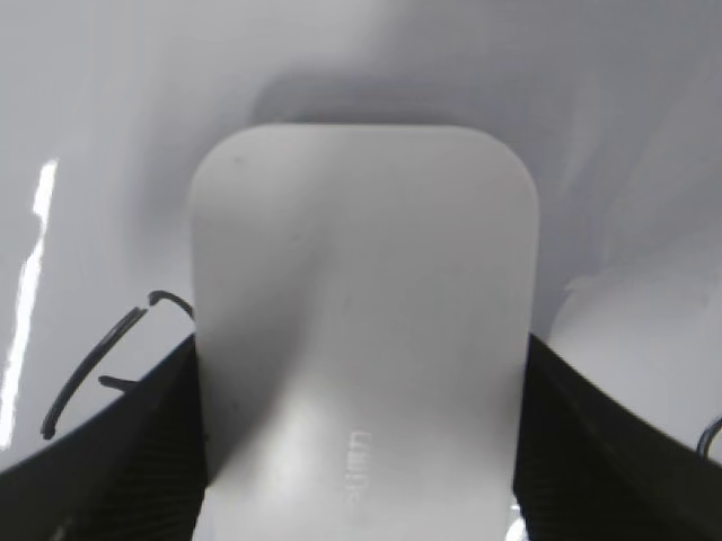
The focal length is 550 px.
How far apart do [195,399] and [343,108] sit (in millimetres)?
71

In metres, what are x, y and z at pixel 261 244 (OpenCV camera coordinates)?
(-0.018, -0.001, 0.096)

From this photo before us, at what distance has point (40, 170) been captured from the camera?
13.9 centimetres

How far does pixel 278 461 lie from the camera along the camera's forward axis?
0.103 m

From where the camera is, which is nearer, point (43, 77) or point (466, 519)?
point (466, 519)

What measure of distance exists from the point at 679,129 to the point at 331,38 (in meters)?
0.079

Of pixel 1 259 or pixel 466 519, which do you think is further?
pixel 1 259

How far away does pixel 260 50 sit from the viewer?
0.126m

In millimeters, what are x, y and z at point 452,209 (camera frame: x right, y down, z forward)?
(15, -7, 94)

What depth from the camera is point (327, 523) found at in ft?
0.346

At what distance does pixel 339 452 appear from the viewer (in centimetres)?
10.2

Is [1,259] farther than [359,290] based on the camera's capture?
Yes

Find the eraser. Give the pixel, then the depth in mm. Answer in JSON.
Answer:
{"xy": [361, 339], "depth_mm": 99}

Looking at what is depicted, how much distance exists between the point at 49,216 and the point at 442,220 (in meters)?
0.106

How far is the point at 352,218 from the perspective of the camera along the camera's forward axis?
9.5cm

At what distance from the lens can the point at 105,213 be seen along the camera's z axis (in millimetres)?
141

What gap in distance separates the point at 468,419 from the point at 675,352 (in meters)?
0.069

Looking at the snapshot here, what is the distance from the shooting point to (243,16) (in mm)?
124
